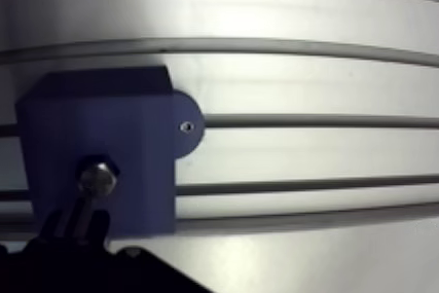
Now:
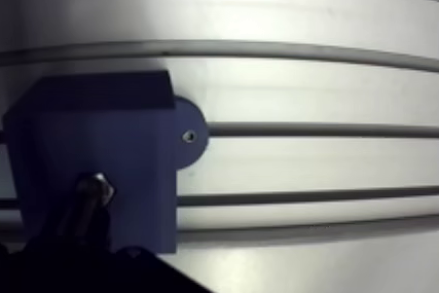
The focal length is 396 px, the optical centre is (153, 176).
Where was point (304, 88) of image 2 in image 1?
[295, 82]
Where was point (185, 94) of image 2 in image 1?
[182, 87]
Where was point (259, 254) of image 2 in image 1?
[256, 242]
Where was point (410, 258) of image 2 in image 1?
[404, 247]
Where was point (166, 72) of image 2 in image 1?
[164, 67]
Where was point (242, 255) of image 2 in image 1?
[239, 243]
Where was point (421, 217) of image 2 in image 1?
[413, 206]
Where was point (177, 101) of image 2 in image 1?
[175, 94]
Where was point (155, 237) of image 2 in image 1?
[155, 224]
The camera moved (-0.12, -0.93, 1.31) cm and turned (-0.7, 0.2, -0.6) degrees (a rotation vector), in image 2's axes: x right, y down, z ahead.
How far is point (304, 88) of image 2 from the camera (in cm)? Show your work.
In image 1: (295, 82)
Lens distortion: too large to triangulate
Estimated depth: about 22.2 cm
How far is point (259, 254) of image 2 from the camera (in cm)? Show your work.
In image 1: (256, 242)
Lens distortion: too large to triangulate
Estimated depth: about 26.8 cm
